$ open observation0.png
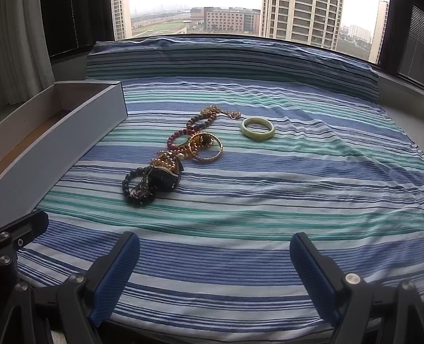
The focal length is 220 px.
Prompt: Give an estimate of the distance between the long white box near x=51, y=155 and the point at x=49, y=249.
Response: The Euclidean distance from the long white box near x=51, y=155 to the point at x=49, y=249 measures 17.6 centimetres.

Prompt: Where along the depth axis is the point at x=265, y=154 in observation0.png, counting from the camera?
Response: The point at x=265, y=154 in observation0.png sits 40.9 centimetres from the camera.

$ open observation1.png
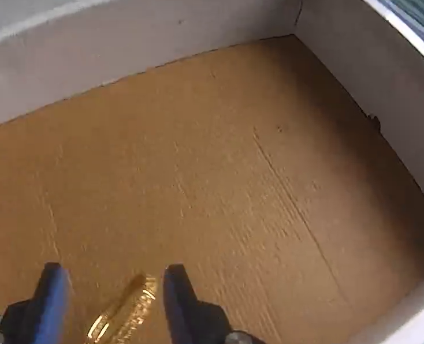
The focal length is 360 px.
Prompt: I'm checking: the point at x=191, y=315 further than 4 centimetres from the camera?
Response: Yes.

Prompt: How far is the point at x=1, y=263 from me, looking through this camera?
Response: The picture puts the point at x=1, y=263 at a depth of 22.8 centimetres.

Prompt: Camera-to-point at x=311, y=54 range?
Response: Relative to the camera, the point at x=311, y=54 sits at a depth of 37.0 centimetres.

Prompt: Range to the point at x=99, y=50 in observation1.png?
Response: The distance from the camera to the point at x=99, y=50 in observation1.png comes out to 29.0 centimetres.

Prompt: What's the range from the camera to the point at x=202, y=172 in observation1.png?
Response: The distance from the camera to the point at x=202, y=172 in observation1.png comes out to 28.4 centimetres.

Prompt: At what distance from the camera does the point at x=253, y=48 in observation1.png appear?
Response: From the look of it, the point at x=253, y=48 in observation1.png is 36.6 centimetres from the camera.

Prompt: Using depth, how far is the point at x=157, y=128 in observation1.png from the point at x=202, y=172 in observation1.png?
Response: Measured in 3D, the distance from the point at x=157, y=128 in observation1.png to the point at x=202, y=172 in observation1.png is 5.8 centimetres.

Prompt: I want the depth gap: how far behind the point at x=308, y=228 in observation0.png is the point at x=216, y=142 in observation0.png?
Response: The distance from the camera to the point at x=216, y=142 in observation0.png exceeds that to the point at x=308, y=228 in observation0.png by 14.5 centimetres.

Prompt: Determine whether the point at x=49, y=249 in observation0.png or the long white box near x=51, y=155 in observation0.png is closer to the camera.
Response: When the point at x=49, y=249 in observation0.png and the long white box near x=51, y=155 in observation0.png are compared by distance to the camera, the closer is the point at x=49, y=249 in observation0.png.

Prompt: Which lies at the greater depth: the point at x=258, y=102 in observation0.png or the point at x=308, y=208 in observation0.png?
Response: Between the point at x=258, y=102 in observation0.png and the point at x=308, y=208 in observation0.png, the more distant from the lens is the point at x=258, y=102 in observation0.png.

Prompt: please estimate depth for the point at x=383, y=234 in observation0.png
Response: The point at x=383, y=234 in observation0.png is at a depth of 26.6 centimetres.

